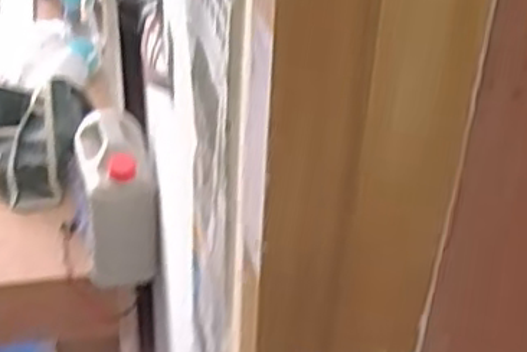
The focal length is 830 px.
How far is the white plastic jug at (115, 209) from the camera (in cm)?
138.1
